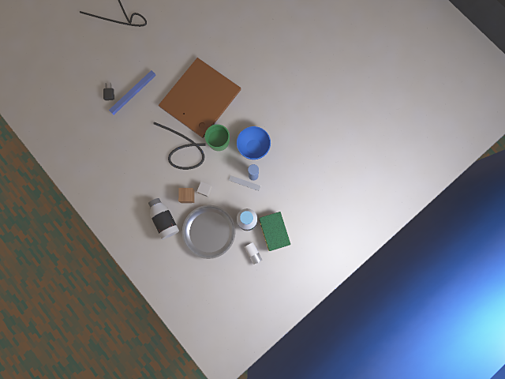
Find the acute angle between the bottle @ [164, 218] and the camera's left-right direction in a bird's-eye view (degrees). 62
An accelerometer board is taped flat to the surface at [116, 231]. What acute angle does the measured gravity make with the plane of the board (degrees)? 90
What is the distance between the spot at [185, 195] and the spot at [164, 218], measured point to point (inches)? 3.0
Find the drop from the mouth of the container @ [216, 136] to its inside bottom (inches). 1.2
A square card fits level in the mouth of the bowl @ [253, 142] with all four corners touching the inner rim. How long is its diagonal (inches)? 3.3
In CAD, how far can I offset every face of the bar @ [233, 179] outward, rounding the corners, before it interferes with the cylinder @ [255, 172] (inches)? 0.3
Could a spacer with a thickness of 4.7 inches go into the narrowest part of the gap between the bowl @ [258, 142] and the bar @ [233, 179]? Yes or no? no
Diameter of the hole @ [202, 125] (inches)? 0.7
